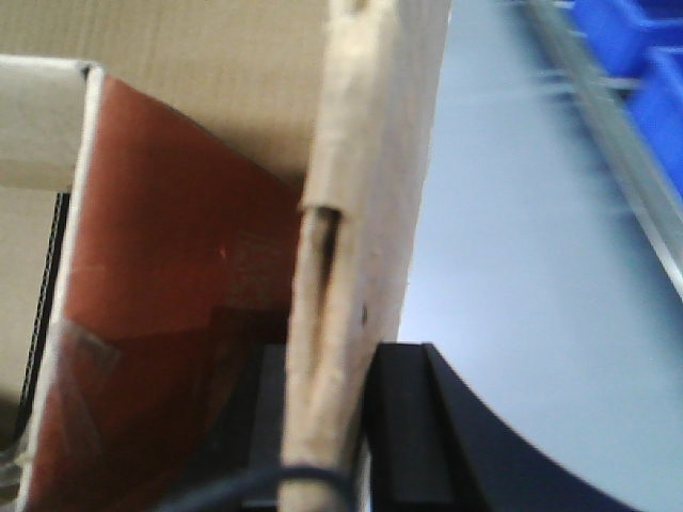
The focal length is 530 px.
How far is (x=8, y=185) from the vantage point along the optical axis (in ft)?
0.793

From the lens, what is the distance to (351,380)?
0.078 metres

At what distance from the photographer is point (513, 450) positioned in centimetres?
7.2

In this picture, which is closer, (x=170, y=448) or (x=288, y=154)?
(x=170, y=448)

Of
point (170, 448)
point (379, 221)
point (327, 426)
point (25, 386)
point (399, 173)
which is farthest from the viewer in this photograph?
point (25, 386)

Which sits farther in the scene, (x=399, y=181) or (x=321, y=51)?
(x=321, y=51)

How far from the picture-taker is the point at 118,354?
11.2 centimetres

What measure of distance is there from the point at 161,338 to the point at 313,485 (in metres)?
0.075

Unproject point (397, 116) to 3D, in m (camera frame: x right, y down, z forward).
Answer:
(0.010, -0.023, 0.098)

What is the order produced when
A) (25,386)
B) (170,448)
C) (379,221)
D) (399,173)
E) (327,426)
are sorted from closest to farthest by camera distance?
(327,426) → (379,221) → (399,173) → (170,448) → (25,386)

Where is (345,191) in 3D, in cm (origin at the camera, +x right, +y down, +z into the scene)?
(0.0, -0.6, 7.2)

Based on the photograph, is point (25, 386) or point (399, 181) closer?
point (399, 181)

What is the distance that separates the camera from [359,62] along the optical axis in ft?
0.233

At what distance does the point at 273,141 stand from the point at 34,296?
0.139 meters

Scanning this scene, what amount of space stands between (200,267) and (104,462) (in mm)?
51

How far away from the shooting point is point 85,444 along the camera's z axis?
106 mm

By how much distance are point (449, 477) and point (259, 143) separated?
0.678 feet

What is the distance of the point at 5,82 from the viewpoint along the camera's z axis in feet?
0.396

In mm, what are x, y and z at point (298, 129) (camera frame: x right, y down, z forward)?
(-21, -53, 256)

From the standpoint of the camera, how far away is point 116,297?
11.2 centimetres

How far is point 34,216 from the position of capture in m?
0.264

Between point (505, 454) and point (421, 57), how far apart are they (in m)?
0.089

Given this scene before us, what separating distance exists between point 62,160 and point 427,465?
0.534 feet
